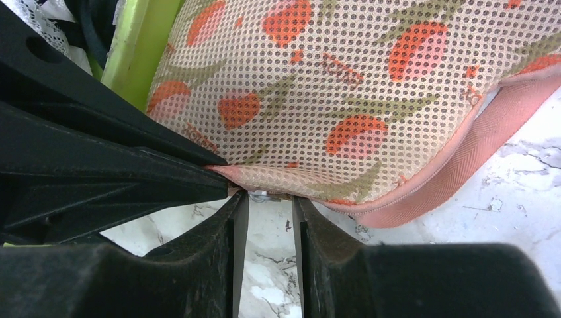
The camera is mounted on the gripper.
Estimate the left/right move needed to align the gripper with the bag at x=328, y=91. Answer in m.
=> 0.028 right
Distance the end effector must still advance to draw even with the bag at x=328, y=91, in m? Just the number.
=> 0.028
